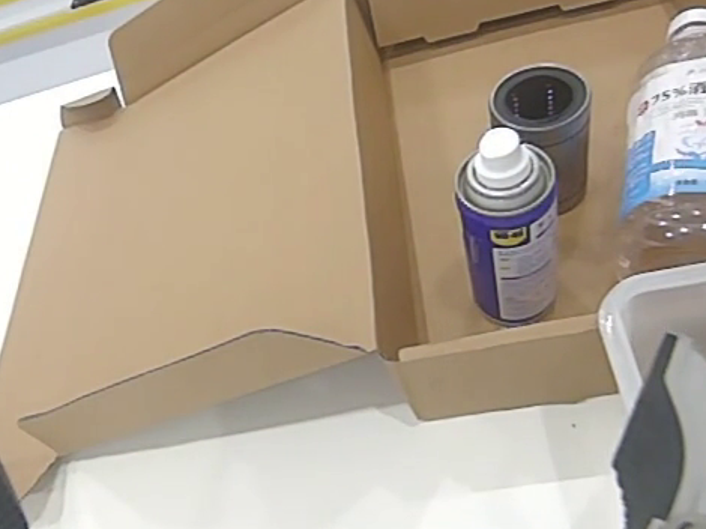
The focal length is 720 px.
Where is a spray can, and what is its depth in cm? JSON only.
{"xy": [509, 200], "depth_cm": 30.9}
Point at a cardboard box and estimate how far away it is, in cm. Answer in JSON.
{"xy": [250, 217], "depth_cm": 41.9}
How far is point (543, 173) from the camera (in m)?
0.31
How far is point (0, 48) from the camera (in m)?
2.55
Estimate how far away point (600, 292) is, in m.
0.38
